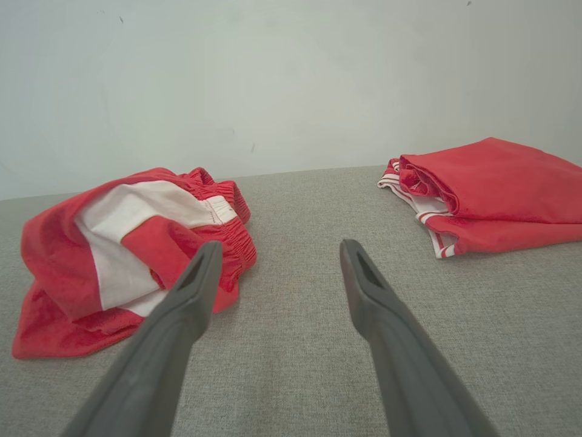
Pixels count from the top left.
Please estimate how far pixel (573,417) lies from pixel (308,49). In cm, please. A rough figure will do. About 56 centimetres
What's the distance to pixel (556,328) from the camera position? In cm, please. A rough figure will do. About 18 centimetres
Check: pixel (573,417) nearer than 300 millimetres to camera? Yep
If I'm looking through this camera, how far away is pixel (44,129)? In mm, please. About 620 millimetres
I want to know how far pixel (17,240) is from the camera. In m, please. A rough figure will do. About 0.34 metres
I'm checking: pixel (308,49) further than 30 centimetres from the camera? Yep
